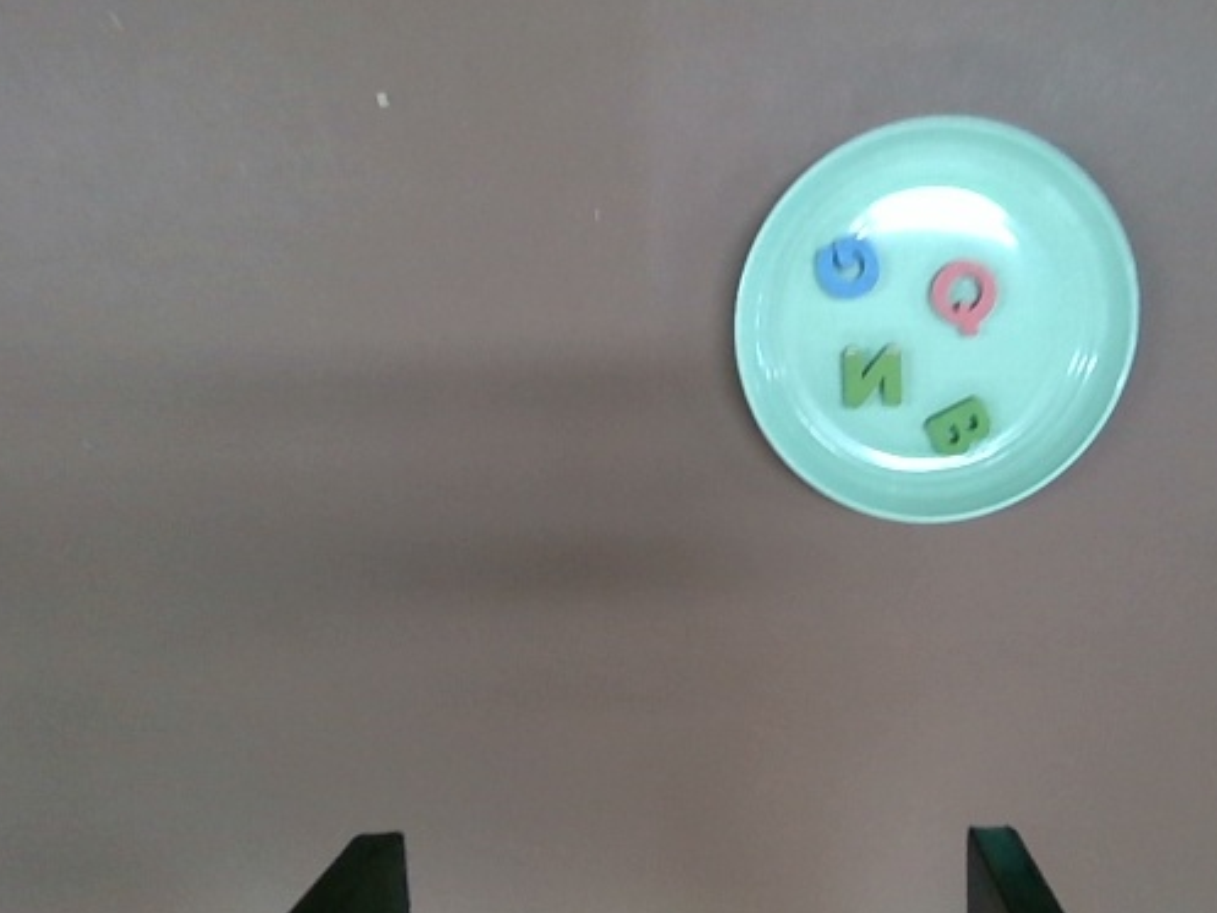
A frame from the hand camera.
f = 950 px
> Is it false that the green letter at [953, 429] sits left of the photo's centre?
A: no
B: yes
B: yes
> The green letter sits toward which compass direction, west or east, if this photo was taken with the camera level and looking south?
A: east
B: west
B: west
